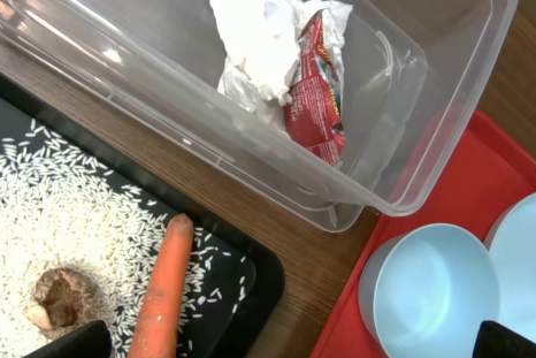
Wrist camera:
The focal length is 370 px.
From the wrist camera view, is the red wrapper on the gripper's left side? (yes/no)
no
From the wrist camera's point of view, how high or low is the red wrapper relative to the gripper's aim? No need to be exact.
up: 1 cm
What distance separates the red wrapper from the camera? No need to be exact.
25 cm
